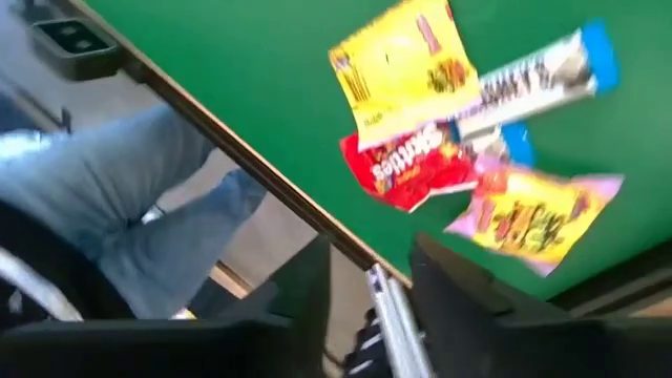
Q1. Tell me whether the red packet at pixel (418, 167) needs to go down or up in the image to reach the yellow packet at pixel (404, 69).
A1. Up

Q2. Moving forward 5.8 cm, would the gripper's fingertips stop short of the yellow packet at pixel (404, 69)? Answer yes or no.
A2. Yes

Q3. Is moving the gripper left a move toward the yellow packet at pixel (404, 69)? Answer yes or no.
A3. No

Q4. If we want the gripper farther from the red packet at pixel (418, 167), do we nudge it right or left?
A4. Left

